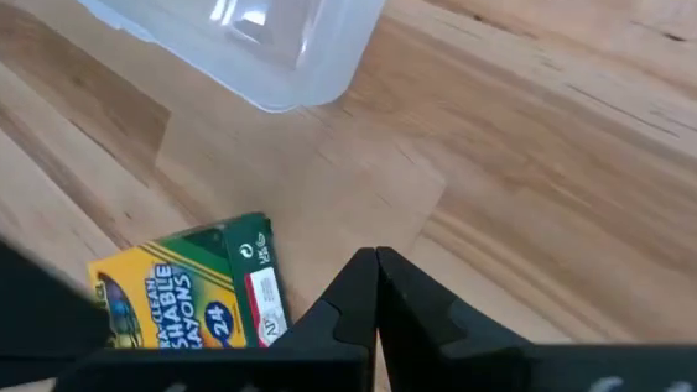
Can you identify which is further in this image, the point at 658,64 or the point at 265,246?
the point at 265,246

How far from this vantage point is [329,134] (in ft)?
0.515

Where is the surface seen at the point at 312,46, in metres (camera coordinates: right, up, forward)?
(-0.014, 0.059, 0.158)

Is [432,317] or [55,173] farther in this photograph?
[55,173]

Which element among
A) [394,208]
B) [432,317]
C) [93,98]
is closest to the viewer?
[432,317]

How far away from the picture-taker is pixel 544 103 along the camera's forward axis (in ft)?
0.399

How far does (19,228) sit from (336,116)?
0.901 ft

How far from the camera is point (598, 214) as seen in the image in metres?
0.117

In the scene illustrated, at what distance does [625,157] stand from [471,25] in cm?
6.1

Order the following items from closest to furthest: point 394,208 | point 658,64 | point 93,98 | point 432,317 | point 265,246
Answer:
point 432,317 → point 658,64 → point 394,208 → point 265,246 → point 93,98

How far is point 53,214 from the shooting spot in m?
0.259

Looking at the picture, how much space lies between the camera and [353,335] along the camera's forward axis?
0.061 m

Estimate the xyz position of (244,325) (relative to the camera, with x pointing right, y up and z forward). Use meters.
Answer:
(-0.041, -0.051, 0.157)

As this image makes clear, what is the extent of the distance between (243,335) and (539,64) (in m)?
0.141

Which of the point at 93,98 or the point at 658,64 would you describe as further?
the point at 93,98

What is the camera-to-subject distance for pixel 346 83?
0.499ft

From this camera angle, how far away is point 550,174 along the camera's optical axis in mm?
122

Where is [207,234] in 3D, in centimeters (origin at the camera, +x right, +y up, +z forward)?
(-5.7, -1.5, 16.1)

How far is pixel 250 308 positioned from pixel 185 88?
11.1 centimetres

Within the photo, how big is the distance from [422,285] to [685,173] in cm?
8.2

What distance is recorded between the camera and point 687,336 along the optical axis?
10.9 cm

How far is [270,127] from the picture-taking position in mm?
170
